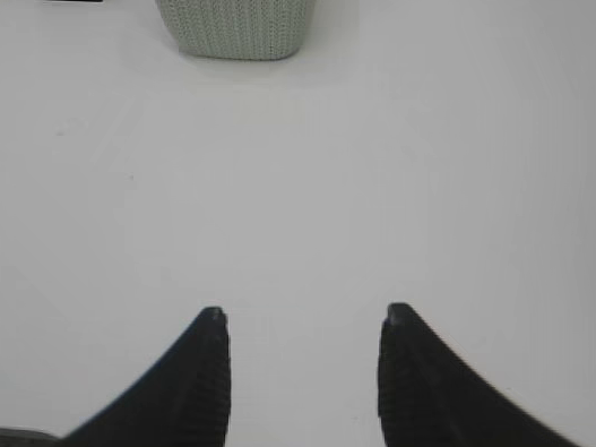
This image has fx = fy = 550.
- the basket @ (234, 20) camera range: 47.8 cm
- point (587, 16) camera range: 56.9 cm
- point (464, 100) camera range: 49.4 cm
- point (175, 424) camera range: 7.7 cm
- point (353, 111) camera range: 48.5 cm
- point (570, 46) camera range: 53.9 cm
